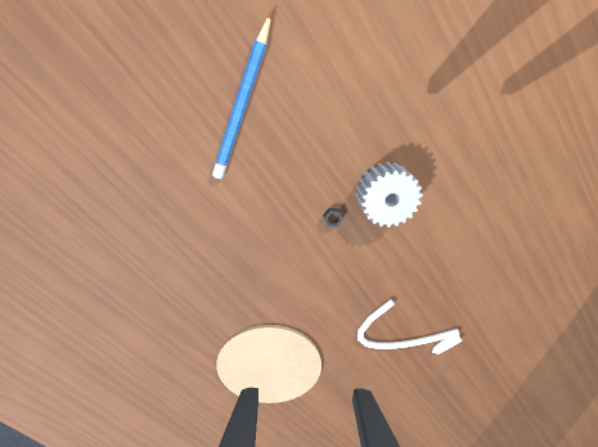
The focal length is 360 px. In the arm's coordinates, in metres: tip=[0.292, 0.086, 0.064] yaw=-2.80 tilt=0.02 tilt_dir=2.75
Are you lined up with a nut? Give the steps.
Nut: at (331, 212)
Going straight down, the gripper lands at: (292, 225)
Error right in the image ≈ 0.028 m
Error up in the image ≈ 0.014 m
Image right, in the arm's axes = (cos(yaw), sin(yaw)) = (cos(-2.80), sin(-2.80)) = (-0.942, -0.335)
Image up, in the arm's axes = (-sin(yaw), cos(yaw)) = (0.335, -0.942)
Move = error right * image right + error up * image up = 0.028 * (-0.942, -0.335) + 0.014 * (0.335, -0.942) = (-0.022, -0.023) m
Goal = tip + move = (0.292, 0.086) + (-0.022, -0.023) = (0.270, 0.063) m
Distance to move = sqrt((-0.022)^2 + (-0.023)^2) = 0.032 m
Lined up (within 0.02 m)? 0.032 >= 0.02, so no
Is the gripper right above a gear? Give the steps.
Gear: at (385, 185)
Going straight down, the gripper lands at: (292, 225)
Error right in the image ≈ 0.061 m
Error up in the image ≈ 0.041 m
Image right, in the arm's axes = (cos(yaw), sin(yaw)) = (cos(-2.80), sin(-2.80)) = (-0.942, -0.335)
Image up, in the arm's axes = (-sin(yaw), cos(yaw)) = (0.335, -0.942)
Move = error right * image right + error up * image up = 0.061 * (-0.942, -0.335) + 0.041 * (0.335, -0.942) = (-0.044, -0.059) m
Goal = tip + move = (0.292, 0.086) + (-0.044, -0.059) = (0.248, 0.027) m
Distance to move = sqrt((-0.044)^2 + (-0.059)^2) = 0.074 m
Lined up (within 0.02 m)? 0.074 >= 0.02, so no
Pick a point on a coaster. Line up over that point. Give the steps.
Coaster: at (269, 362)
Going straight down, the gripper lands at: (292, 225)
Error right in the image ≈ -0.018 m
Error up in the image ≈ -0.144 m
Image right, in the arm's axes = (cos(yaw), sin(yaw)) = (cos(-2.80), sin(-2.80)) = (-0.942, -0.335)
Image up, in the arm's axes = (-sin(yaw), cos(yaw)) = (0.335, -0.942)
Move = error right * image right + error up * image up = -0.018 * (-0.942, -0.335) + (-0.144) * (0.335, -0.942) = (-0.031, 0.142) m
Goal = tip + move = (0.292, 0.086) + (-0.031, 0.142) = (0.261, 0.228) m
Distance to move = sqrt((-0.031)^2 + 0.142^2) = 0.145 m
Lined up already (within 0.02 m)? 0.145 >= 0.02, so no
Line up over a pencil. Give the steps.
Pencil: at (242, 99)
Going straight down, the gripper lands at: (292, 225)
Error right in the image ≈ -0.034 m
Error up in the image ≈ 0.092 m
Image right, in the arm's axes = (cos(yaw), sin(yaw)) = (cos(-2.80), sin(-2.80)) = (-0.942, -0.335)
Image up, in the arm's axes = (-sin(yaw), cos(yaw)) = (0.335, -0.942)
Move = error right * image right + error up * image up = -0.034 * (-0.942, -0.335) + 0.092 * (0.335, -0.942) = (0.063, -0.075) m
Goal = tip + move = (0.292, 0.086) + (0.063, -0.075) = (0.355, 0.011) m
Distance to move = sqrt(0.063^2 + (-0.075)^2) = 0.098 m
Lined up already (within 0.02 m)? 0.098 >= 0.02, so no
